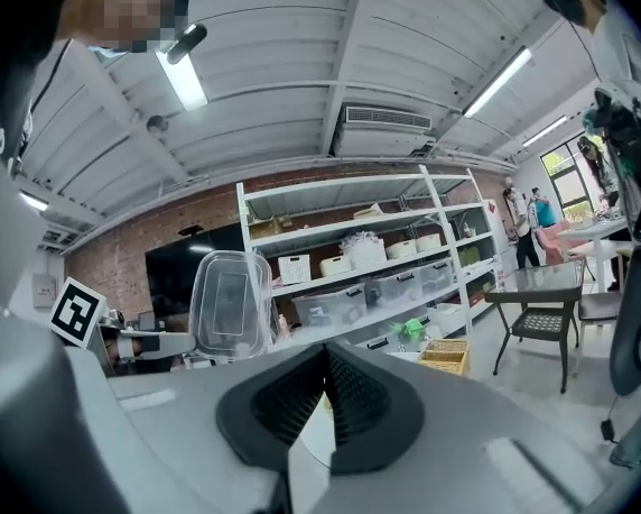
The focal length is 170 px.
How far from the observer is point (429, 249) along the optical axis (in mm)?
1496

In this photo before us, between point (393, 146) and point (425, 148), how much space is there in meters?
0.69

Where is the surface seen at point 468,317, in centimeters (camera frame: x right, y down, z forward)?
(155.8, 62.2, 137.1)

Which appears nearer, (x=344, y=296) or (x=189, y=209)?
(x=344, y=296)

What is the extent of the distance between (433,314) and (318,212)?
1669 mm

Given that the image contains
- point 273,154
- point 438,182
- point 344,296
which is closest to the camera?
point 344,296

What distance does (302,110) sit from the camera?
5.299 ft

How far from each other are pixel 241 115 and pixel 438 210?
2.38 m

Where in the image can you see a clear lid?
[228,304]

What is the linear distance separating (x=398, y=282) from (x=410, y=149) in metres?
2.12

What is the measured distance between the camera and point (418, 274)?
1386 millimetres

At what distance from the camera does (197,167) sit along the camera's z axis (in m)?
1.97

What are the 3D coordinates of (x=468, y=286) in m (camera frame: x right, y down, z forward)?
(1.949, 0.379, 1.774)

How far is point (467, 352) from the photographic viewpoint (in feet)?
1.04

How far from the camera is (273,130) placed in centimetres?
181.2

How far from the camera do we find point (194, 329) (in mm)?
209

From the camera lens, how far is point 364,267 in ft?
4.49

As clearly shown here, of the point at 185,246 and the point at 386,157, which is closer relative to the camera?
the point at 185,246
